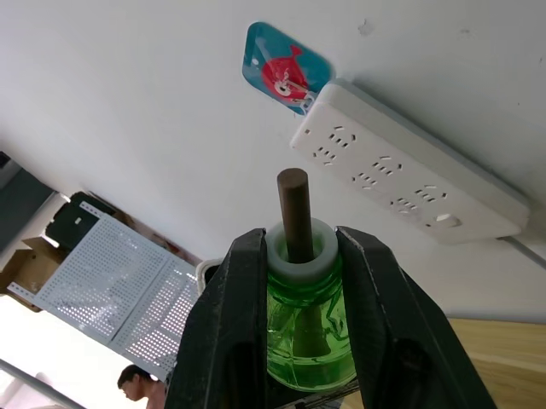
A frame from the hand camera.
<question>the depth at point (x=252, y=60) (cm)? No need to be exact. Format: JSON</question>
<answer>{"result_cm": 27}</answer>
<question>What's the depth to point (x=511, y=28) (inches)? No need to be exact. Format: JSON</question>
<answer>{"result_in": 7}</answer>
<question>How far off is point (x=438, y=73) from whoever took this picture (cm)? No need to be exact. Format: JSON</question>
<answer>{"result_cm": 20}</answer>
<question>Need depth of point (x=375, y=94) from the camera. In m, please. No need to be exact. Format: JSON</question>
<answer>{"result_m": 0.24}</answer>
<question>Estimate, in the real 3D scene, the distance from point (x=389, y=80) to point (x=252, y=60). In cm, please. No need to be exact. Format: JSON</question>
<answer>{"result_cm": 11}</answer>
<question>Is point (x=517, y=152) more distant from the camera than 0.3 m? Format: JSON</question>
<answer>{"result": false}</answer>
